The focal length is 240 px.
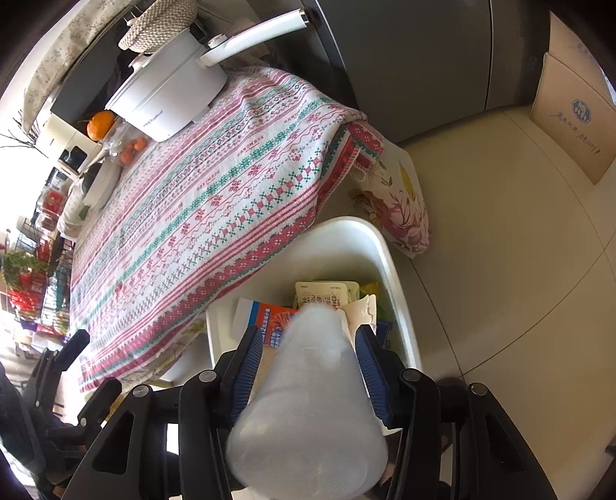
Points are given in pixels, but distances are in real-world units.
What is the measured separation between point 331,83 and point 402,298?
0.472m

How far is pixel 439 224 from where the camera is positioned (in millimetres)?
447

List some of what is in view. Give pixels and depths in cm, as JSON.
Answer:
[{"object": "bottle", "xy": [308, 392], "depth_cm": 8.0}, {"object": "floral cushion", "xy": [397, 200], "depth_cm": 28.8}]

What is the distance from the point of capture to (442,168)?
47.1cm

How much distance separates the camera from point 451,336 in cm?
39.1

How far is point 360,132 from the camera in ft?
0.726

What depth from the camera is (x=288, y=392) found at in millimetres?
80

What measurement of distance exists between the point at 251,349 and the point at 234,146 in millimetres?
274

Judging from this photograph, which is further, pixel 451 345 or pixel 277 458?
pixel 451 345

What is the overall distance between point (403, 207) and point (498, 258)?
0.955ft

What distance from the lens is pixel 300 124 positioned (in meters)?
0.224

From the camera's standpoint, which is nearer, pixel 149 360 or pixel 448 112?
pixel 149 360

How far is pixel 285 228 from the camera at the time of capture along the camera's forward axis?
228 mm

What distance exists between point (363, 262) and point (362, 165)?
0.138 m

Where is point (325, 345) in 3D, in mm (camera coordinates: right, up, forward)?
(7, -36, 107)

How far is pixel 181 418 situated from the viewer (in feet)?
0.175

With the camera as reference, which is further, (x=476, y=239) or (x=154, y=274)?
(x=476, y=239)

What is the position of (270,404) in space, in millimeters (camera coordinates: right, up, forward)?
(-15, -50, 76)
